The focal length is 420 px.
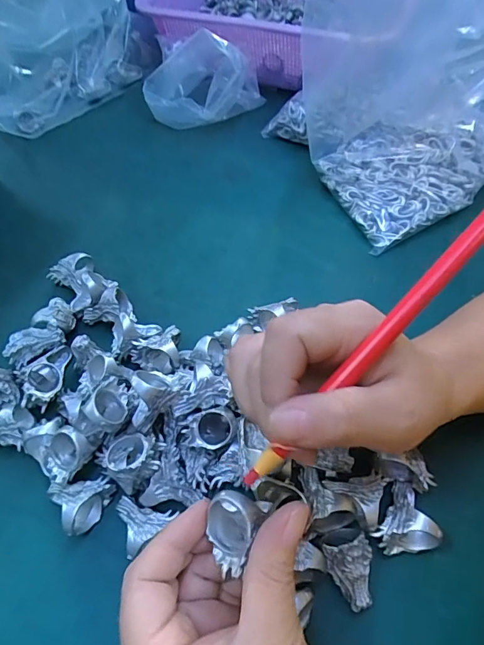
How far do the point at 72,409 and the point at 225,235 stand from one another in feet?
0.67

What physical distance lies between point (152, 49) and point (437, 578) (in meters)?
0.64

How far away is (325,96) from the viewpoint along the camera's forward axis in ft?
1.37

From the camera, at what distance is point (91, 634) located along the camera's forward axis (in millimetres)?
221

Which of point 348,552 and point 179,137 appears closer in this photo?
point 348,552

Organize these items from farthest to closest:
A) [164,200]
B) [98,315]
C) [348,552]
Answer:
[164,200]
[98,315]
[348,552]

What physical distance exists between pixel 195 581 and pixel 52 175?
0.42 meters

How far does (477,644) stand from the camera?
0.21 metres

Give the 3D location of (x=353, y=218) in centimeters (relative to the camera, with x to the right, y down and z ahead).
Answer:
(10.2, -9.6, 38.1)

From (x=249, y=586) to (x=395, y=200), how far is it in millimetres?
324

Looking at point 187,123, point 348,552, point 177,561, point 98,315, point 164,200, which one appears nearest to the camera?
point 177,561

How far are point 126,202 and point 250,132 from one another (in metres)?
0.17

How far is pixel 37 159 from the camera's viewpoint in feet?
1.51

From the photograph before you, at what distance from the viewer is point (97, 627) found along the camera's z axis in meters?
0.22

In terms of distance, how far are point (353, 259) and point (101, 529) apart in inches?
10.96

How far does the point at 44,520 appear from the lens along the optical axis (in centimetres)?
25.6

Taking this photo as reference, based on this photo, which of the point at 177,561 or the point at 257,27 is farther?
the point at 257,27

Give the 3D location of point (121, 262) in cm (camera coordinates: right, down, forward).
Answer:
(-10.9, -5.5, 37.5)

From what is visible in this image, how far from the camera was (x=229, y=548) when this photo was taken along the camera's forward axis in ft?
0.61

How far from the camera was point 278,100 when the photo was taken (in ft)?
1.64

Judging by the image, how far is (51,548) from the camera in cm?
24.7

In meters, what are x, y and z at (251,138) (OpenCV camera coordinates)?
(0.010, -0.208, 0.467)
